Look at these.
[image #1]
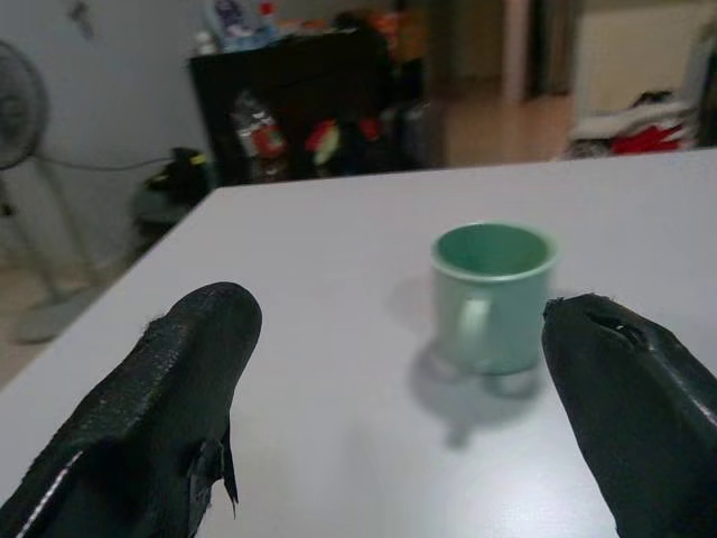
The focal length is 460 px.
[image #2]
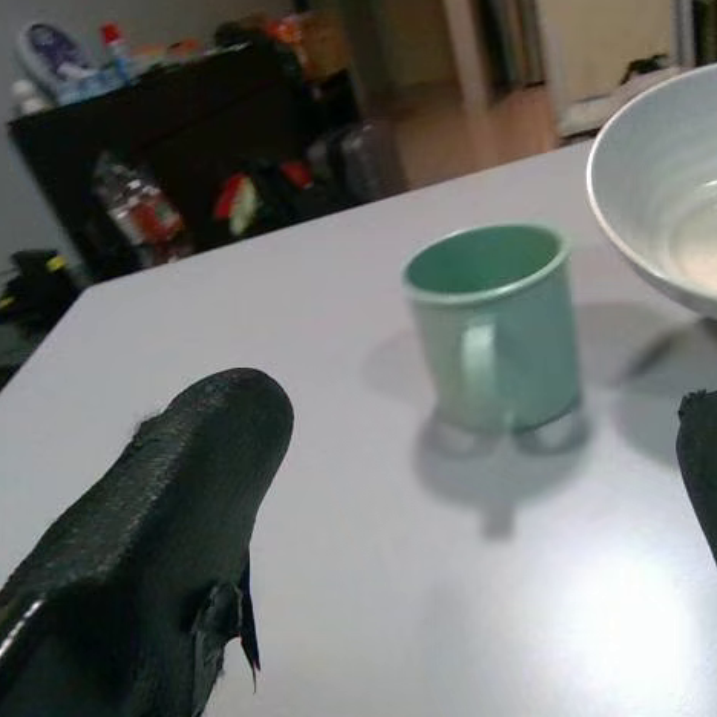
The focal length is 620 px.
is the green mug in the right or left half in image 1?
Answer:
right
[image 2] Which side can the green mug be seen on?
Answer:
right
